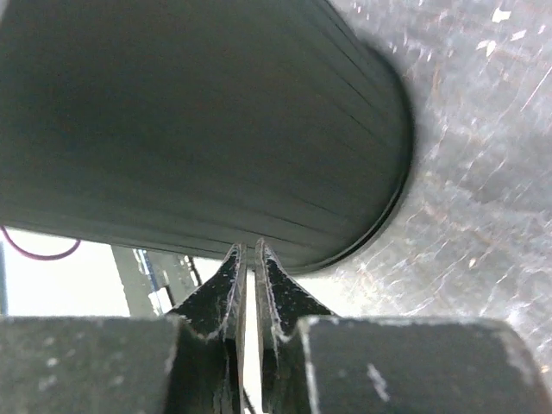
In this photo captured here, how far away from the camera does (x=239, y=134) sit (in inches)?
6.65

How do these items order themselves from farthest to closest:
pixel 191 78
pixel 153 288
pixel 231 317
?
pixel 153 288 → pixel 191 78 → pixel 231 317

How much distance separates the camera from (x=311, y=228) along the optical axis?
0.254 m

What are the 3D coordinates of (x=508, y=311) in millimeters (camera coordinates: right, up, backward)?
(150, -68, -248)

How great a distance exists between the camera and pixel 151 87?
0.435ft

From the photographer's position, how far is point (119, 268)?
47.4 centimetres

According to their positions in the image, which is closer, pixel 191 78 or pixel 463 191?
pixel 191 78

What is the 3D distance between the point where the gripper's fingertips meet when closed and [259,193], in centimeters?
5.7

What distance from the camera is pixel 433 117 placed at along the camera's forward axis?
0.973ft

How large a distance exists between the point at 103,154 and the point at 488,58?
0.280 m

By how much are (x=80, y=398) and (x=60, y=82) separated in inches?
4.44

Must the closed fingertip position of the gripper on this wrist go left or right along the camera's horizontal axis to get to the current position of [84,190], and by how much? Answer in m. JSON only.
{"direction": "left", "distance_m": 0.066}

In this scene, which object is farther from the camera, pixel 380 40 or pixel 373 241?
pixel 380 40

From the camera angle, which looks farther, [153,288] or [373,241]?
[153,288]

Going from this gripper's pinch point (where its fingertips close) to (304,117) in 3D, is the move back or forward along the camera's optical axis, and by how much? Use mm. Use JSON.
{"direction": "forward", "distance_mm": 43}

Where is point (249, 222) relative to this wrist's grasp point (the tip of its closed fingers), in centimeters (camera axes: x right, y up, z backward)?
(-0.5, 0.9, -6.5)

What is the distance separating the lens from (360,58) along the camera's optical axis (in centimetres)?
23.3

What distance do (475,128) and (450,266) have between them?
103 millimetres

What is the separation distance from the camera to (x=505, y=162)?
10.42 inches

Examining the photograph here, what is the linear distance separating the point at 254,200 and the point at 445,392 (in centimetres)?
17.4

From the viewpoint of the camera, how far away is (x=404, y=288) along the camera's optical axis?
0.285 m

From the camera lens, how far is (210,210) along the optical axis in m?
0.190

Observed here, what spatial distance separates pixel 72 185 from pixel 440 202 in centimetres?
24.6

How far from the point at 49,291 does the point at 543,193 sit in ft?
2.055

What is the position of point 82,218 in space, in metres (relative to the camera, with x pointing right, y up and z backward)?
(-0.084, -0.005, -0.157)

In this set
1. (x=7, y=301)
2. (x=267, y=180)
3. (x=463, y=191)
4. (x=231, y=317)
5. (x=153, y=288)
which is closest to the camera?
(x=231, y=317)

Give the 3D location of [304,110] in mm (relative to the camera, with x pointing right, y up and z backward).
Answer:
(14, 49, -191)
